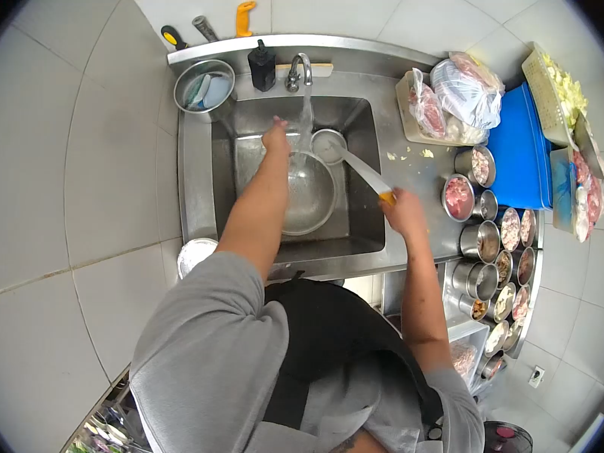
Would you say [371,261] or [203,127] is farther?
[371,261]

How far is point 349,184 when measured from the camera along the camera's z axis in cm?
102.9

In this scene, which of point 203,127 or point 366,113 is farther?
point 366,113

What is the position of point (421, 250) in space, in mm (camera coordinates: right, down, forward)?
(233, 44, 406)

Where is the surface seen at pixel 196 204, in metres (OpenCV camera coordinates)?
(-0.302, -0.064, 0.620)

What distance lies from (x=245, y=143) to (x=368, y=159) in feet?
1.736

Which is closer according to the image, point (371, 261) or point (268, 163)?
point (268, 163)

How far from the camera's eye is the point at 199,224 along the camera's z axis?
627mm

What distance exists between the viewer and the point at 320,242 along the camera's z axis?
1007 millimetres

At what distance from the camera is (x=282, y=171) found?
0.509 meters

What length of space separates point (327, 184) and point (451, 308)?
0.687m

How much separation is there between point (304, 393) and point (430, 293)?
0.344 meters

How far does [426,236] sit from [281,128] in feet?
1.528

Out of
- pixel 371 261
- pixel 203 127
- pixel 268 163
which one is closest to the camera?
pixel 268 163

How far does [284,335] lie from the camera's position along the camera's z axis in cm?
21.7

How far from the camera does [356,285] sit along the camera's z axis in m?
1.514

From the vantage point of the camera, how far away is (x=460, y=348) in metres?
0.637

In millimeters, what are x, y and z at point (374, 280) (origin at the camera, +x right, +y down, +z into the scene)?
(514, 380, 1562)

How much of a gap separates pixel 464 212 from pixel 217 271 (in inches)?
32.54

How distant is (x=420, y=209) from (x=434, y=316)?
223 mm

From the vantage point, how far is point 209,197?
62.3cm

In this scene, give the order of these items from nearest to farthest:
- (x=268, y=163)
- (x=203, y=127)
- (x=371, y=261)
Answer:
(x=268, y=163), (x=203, y=127), (x=371, y=261)

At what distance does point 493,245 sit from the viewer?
702mm
